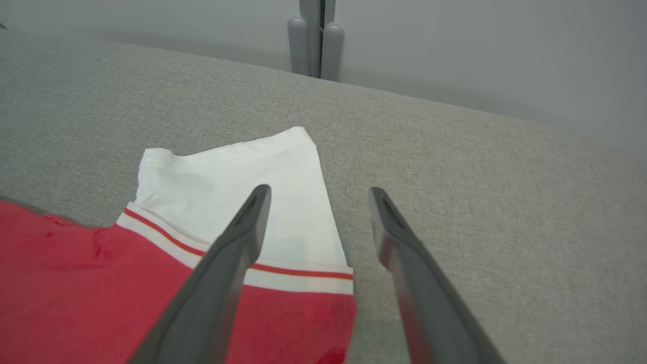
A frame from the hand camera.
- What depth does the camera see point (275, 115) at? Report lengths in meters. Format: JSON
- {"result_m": 0.221}
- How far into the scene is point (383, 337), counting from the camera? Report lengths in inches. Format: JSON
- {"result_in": 6.0}
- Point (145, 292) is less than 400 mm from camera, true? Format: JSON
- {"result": true}
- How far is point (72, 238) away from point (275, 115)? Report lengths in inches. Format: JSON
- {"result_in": 6.8}
